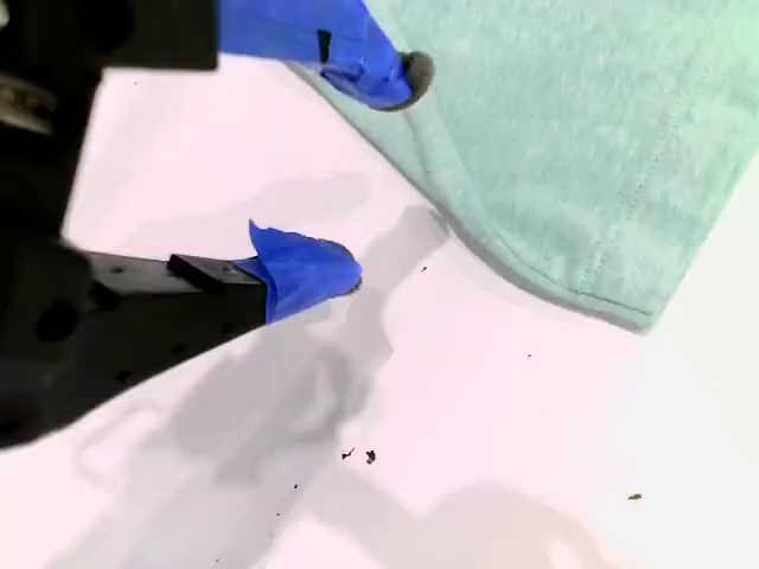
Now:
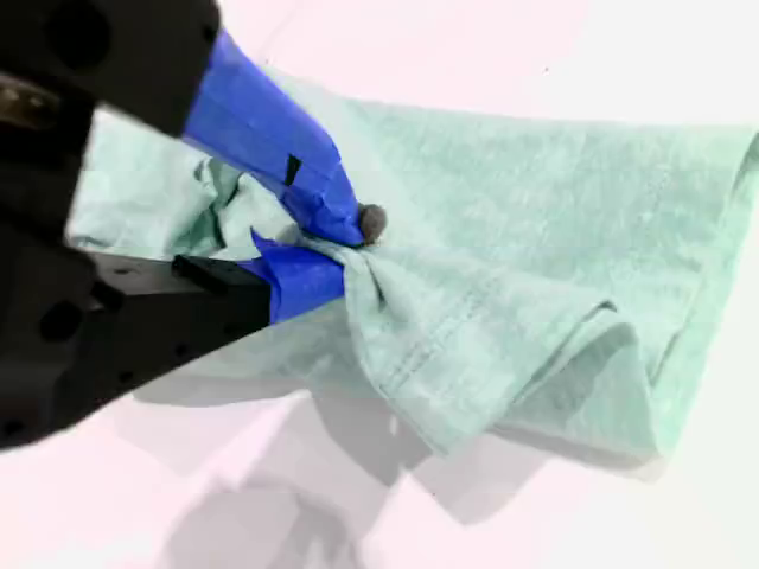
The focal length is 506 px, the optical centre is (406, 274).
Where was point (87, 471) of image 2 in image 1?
[149, 199]
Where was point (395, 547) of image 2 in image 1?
[462, 273]
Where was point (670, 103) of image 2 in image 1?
out of view
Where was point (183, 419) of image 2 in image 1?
[255, 161]
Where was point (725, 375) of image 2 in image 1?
out of view
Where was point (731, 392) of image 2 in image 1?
out of view
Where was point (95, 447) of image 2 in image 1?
[158, 179]
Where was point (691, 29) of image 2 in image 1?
out of view
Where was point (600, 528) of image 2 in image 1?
[664, 266]
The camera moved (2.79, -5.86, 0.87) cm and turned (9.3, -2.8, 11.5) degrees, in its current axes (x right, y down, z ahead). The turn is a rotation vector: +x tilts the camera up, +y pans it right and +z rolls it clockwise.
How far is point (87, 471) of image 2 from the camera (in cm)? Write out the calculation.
Same point in image 1: (149, 199)
Lens distortion: too large to triangulate
Depth by eye ≈ 18.8 cm
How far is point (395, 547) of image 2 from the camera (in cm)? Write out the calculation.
Same point in image 1: (462, 273)
Lens distortion: too large to triangulate
Depth by eye ≈ 13.4 cm
